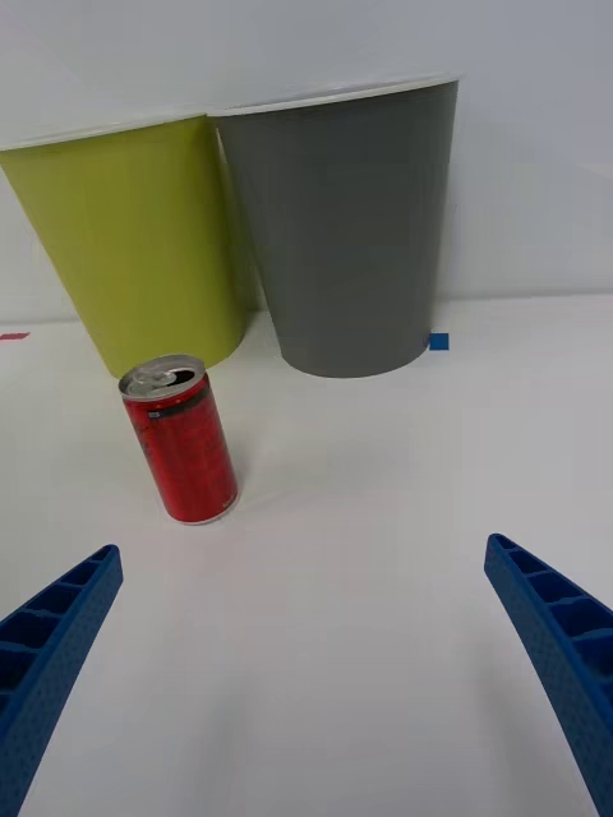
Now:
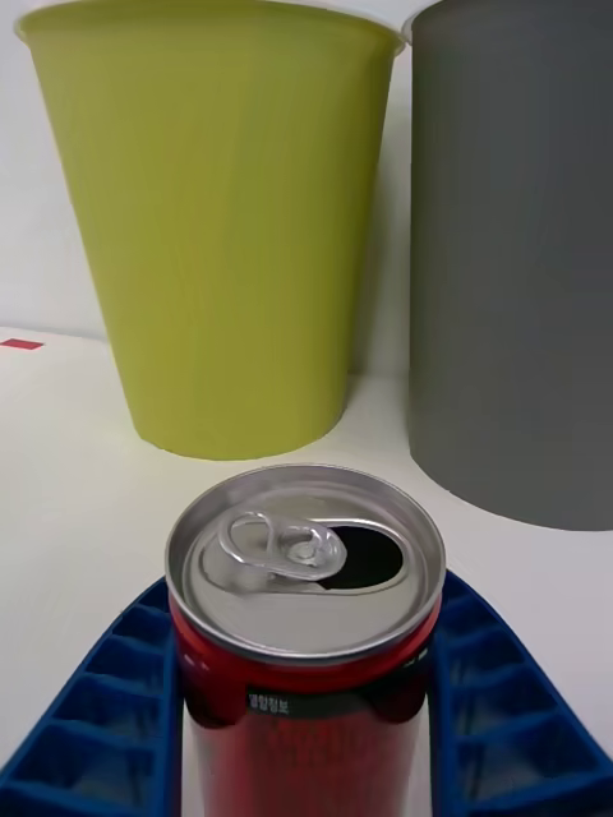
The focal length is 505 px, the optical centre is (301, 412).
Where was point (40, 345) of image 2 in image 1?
[27, 334]
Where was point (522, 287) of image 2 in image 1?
[291, 251]
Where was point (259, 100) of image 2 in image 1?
[134, 175]
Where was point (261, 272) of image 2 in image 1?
[160, 264]
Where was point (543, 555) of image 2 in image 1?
[342, 389]
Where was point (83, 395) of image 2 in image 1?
[70, 360]
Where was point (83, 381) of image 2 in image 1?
[67, 351]
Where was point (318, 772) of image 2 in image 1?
[191, 442]
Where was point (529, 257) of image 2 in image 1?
[288, 235]
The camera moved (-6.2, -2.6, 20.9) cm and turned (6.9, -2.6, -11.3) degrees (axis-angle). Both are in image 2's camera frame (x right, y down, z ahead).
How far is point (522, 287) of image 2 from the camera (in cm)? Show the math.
Match in image 1: (291, 251)
Lens distortion: small
Corrected for the turn = (291, 251) rotated by (-6.9, 2.6, 11.3) degrees = (339, 319)
Disparity in x = 339 - 522 = -183 px
Pixels from centre = 339 - 301 = 38 px
Depth = (focal length · move right - pixels from centre · move ahead) / disparity = (505 · (-6.2) - 38 · 20.9) / (-183) = (-3131 - 794.2) / (-183) = -3925.2 / (-183) = 21.4 cm
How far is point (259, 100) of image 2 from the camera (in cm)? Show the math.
Match in image 1: (134, 175)
Lens distortion: small
Corrected for the turn = (134, 175) rotated by (-6.9, 2.6, 11.3) degrees = (207, 224)
Disparity in y = 224 - 100 = 124 px
Pixels from centre = 224 - 412 = -188 px
Depth = (focal length · move down - pixels from centre · move ahead) / disparity = (505 · (-2.6) - (-188) · 20.9) / 124 = (-1313 - (-3929.2)) / 124 = 2616.2 / 124 = 21.1 cm
